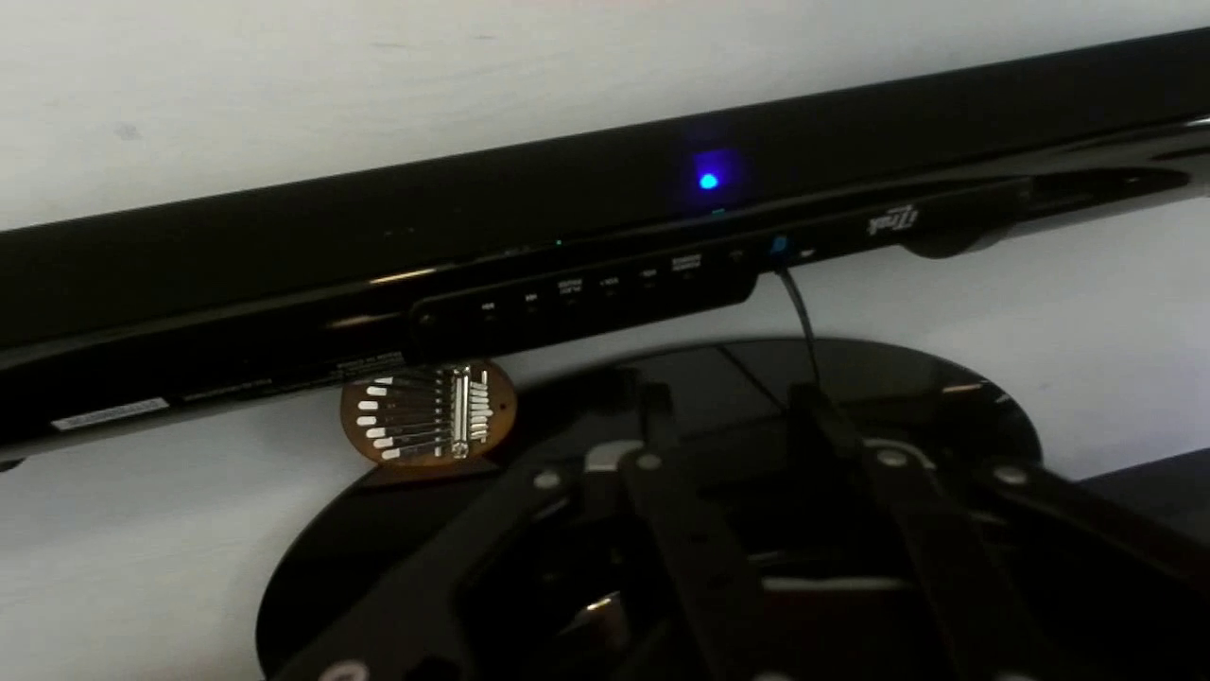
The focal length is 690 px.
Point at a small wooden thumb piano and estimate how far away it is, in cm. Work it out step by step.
Location: (430, 417)
Edge pixels: (342, 426), (517, 408)
Apparent span = √((517 - 342)² + (426 - 408)²) = 176 px
Real span ≈ 7.0 cm
Depth = focal length · real span / apparent span = 690 · 7.0 / 176 = 27.4 cm
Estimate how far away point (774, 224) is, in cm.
22.3
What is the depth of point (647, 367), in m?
0.315
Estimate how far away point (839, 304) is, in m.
0.333
